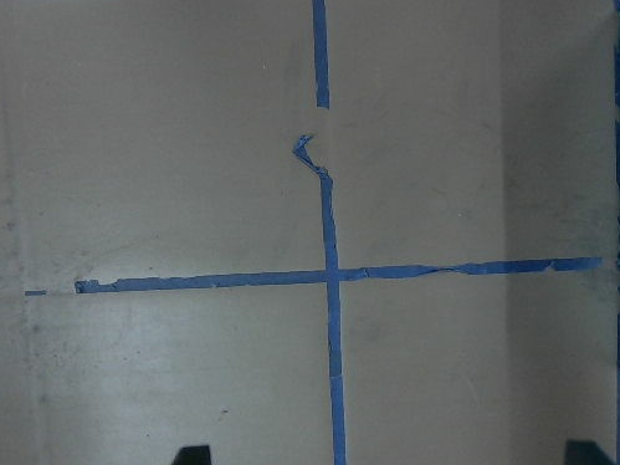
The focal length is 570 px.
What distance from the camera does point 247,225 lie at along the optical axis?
1.547 feet

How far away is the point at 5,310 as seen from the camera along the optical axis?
48.8 cm

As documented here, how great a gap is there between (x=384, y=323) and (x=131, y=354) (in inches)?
8.33

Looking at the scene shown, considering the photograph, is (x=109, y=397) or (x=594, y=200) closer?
(x=594, y=200)

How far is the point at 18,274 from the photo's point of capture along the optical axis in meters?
0.485

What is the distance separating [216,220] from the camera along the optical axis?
18.61 inches

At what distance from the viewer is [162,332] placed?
48.2 centimetres

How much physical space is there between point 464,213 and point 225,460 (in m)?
0.287

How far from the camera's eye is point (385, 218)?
1.524 ft

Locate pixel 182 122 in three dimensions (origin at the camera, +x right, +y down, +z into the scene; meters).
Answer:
(-0.102, -0.088, 0.469)

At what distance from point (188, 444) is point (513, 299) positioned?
298mm

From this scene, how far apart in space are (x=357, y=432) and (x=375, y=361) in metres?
0.063

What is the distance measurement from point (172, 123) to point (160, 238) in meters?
0.093

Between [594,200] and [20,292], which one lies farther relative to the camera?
[20,292]

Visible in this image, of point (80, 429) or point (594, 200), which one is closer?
point (594, 200)

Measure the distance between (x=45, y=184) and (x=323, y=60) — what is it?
0.246 meters

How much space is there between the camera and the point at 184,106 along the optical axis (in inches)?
18.41

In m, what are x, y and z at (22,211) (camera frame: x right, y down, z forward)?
(-0.232, -0.016, 0.481)

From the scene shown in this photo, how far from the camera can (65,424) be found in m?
0.492

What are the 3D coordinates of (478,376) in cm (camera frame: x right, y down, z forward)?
(14.1, 12.0, 46.9)

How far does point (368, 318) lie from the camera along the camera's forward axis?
1.545 feet
